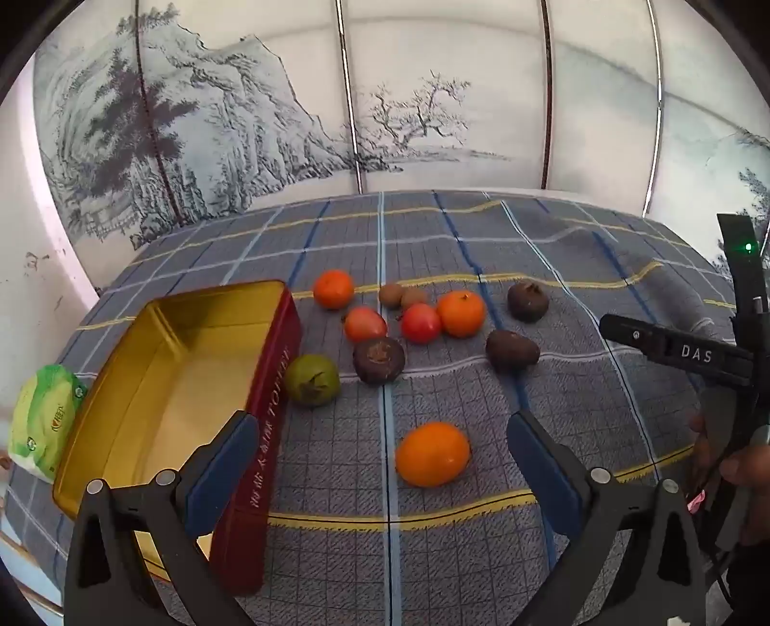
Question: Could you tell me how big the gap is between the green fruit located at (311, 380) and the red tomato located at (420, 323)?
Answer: about 6.3cm

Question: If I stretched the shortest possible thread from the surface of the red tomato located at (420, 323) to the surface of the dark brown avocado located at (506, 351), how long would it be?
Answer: about 3.9cm

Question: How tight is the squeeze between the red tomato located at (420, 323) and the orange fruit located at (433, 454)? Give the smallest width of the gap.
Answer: about 8.7cm

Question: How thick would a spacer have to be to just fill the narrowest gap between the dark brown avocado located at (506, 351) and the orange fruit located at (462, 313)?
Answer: about 2.1cm

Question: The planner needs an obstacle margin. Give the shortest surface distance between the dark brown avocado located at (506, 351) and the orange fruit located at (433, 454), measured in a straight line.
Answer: about 6.9cm

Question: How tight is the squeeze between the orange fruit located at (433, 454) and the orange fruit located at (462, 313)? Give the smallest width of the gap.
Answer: about 9.3cm

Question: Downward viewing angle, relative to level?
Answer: about 40°

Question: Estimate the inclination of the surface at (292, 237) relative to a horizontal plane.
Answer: about 0°

